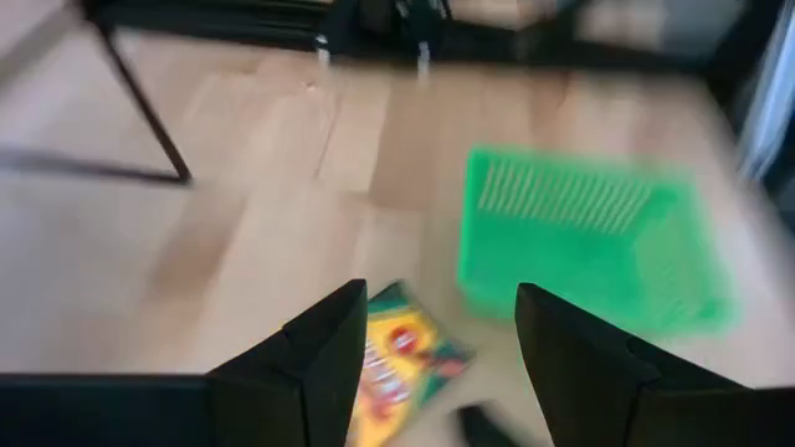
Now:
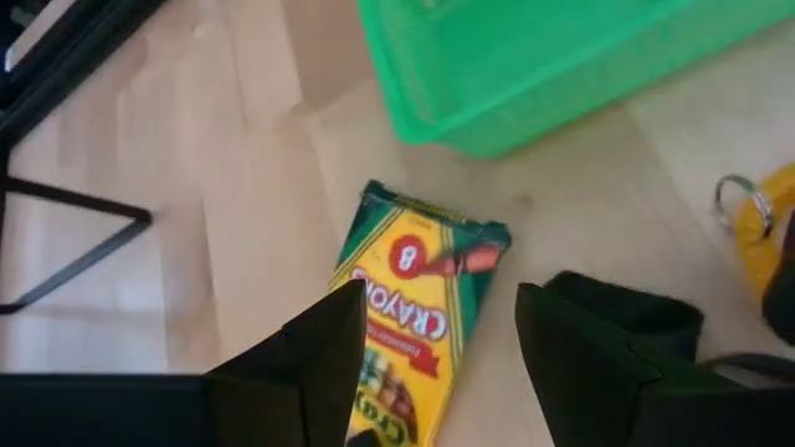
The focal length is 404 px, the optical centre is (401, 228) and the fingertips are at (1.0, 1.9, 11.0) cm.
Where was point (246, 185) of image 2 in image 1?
[292, 217]
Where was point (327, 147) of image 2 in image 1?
[371, 234]
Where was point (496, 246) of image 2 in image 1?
[461, 364]
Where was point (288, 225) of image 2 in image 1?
[311, 267]
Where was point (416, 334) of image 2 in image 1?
[382, 392]
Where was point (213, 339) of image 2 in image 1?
[195, 310]
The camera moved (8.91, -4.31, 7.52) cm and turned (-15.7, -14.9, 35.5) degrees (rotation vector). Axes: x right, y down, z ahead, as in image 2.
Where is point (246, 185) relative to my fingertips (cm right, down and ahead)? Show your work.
Match in image 1: (292, 217)
Lens distortion: small
Without the rotation = (292, 217) rotated by (15.7, 14.9, -35.5) degrees = (373, 146)
Disparity in x = 373 - 246 = 127 px
Pixels from centre = 373 - 401 = -28 px
Depth = (focal length · move right - pixels from centre · move ahead) / disparity = (404 · 8.91 - (-28) · 7.52) / 127 = (3599.64 - (-210.56)) / 127 = 3810.2 / 127 = 30.0 cm
Right of the camera = (x - centre x) · depth / focal length = (246 - 401) · 30.0 / 404 = -11.5 cm
Down from the camera = (y - centre y) · depth / focal length = (185 - 228) · 30.0 / 404 = -3.2 cm
From the fingertips = (right, down, depth) - fingertips = (-11.5, -3.2, 30.0) - (1.0, 1.9, 11.0) = (-12.5, -5.1, 19.0) cm
Would closing now pinch that exact spot? no
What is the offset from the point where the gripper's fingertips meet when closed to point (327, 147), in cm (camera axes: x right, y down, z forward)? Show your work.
Match in image 1: (371, 234)
Lens distortion: small
Without the rotation = (371, 234) rotated by (15.7, 14.9, -35.5) degrees = (446, 111)
Disparity in x = 446 - 327 = 119 px
Pixels from centre = 446 - 401 = 45 px
Depth = (focal length · move right - pixels from centre · move ahead) / disparity = (404 · 8.91 - 45 · 7.52) / 119 = (3599.64 - 338.4) / 119 = 3261.24 / 119 = 27.4 cm
Right of the camera = (x - centre x) · depth / focal length = (327 - 401) · 27.4 / 404 = -5.0 cm
Down from the camera = (y - centre y) · depth / focal length = (147 - 228) · 27.4 / 404 = -5.5 cm
From the fingertips = (right, down, depth) - fingertips = (-5.0, -5.5, 27.4) - (1.0, 1.9, 11.0) = (-6.0, -7.4, 16.4) cm
Would closing now pinch that exact spot? no
